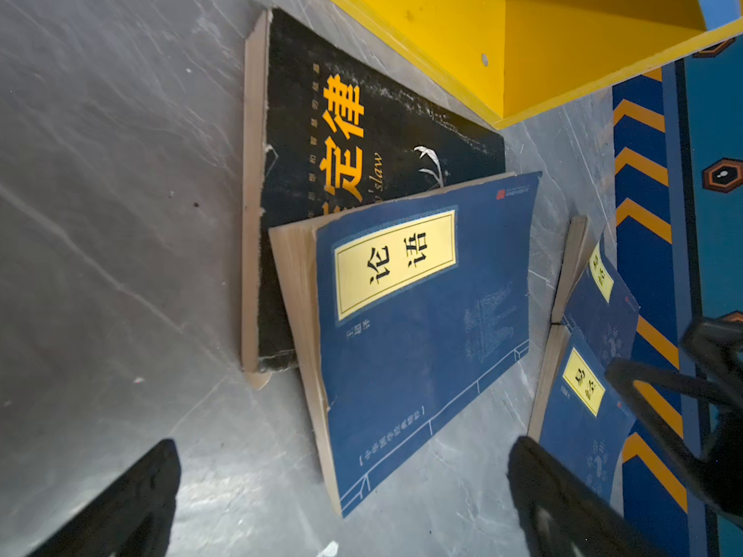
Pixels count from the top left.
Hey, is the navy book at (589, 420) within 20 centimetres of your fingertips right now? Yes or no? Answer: no
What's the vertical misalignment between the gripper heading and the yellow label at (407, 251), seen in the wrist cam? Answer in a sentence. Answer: Move 1.4 centimetres up.
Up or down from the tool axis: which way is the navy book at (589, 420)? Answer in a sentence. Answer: You'd move down.
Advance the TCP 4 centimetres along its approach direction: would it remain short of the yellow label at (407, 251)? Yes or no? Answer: yes
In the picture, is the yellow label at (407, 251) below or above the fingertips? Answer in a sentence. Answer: In the picture, the yellow label at (407, 251) is above the fingertips.
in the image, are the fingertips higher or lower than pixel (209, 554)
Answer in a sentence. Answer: In the image, the fingertips appear higher than pixel (209, 554).
